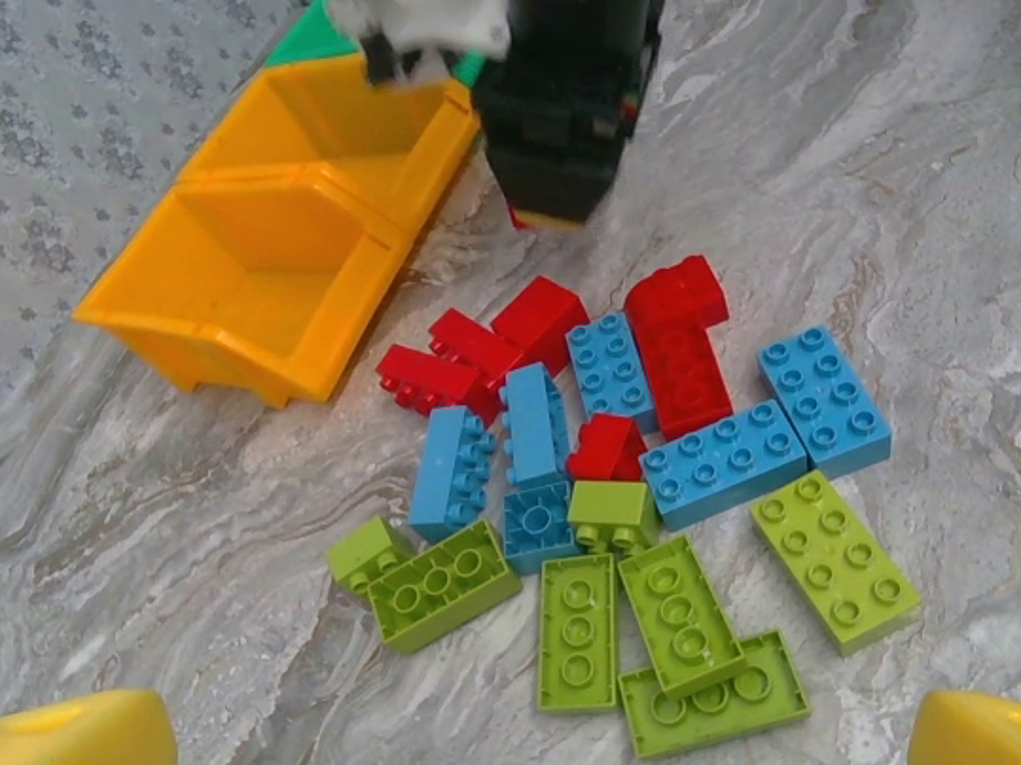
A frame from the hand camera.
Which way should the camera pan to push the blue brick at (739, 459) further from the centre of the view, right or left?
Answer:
Left.
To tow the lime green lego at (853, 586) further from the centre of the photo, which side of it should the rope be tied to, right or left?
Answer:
Right.
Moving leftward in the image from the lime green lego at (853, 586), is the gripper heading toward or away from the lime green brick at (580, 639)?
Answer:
Toward.
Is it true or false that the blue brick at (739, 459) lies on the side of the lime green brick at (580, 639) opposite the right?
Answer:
False.
